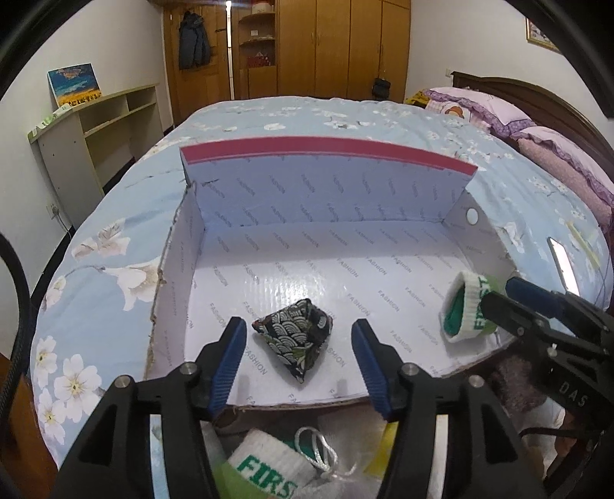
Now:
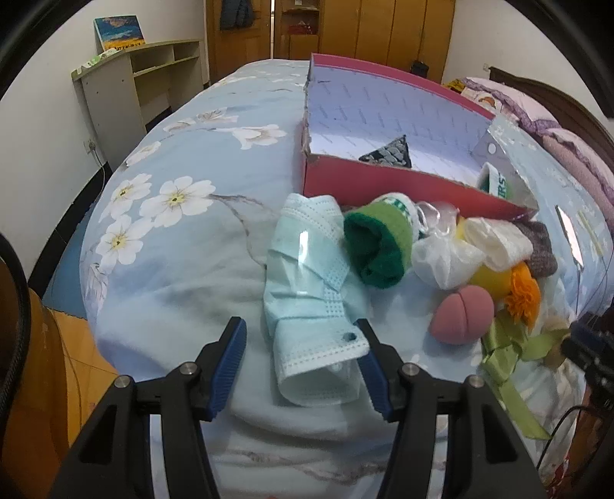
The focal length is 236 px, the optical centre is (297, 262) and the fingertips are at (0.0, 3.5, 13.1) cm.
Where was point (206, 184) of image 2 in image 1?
[93, 371]
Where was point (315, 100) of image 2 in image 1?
[208, 208]
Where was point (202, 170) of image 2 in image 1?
[89, 348]
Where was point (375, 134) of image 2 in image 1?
[295, 245]
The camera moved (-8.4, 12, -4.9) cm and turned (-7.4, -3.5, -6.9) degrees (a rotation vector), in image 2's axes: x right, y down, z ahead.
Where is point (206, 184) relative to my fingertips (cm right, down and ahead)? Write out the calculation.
Same point in image 1: (93, 371)
Lens distortion: too large to triangulate
Estimated depth ≈ 18.8 cm
Right of the camera ≈ -7.9 cm
Down from the camera ≈ -6.9 cm
Offset = (right, down, depth) − fingertips = (-7.9, -6.9, 18.8) − (0.0, 3.5, 13.1) = (-7.9, -10.4, 5.7) cm
If I closed now, would that point be between the fingertips? no
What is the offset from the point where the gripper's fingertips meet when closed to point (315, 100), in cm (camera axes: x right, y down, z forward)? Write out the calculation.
Same point in image 1: (208, 208)
Lens distortion: too large to triangulate
Estimated depth ≈ 24.6 cm
Right of the camera ≈ 2.3 cm
Down from the camera ≈ -20.4 cm
Offset = (right, down, depth) − fingertips = (2.3, -20.4, 24.6) − (0.0, 3.5, 13.1) = (2.3, -23.9, 11.5) cm
If I closed now, would that point be between the fingertips? no
